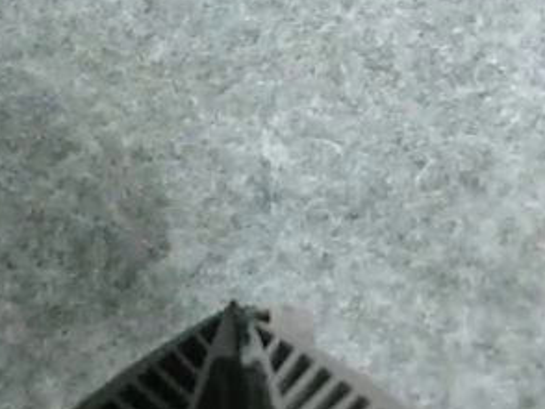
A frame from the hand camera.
Q1. distance from camera to pixel x=418, y=154, in cm? Return JSON.
A1. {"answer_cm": 19.2}

Q2. Find the depth of pixel x=110, y=36. Answer in cm. Return JSON.
A2. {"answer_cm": 19.6}

Q3. Please tell me whether pixel x=19, y=347 or pixel x=479, y=80 is farther from the camera. Return JSON.
A3. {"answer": "pixel x=479, y=80"}

Q4. Distance of pixel x=354, y=185 relative to pixel x=479, y=80, in cm? Return JSON.
A4. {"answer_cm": 4.2}

Q5. Report the point-to-point distance between pixel x=299, y=73 and pixel x=110, y=36. Answer in cm. Return JSON.
A5. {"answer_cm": 4.5}

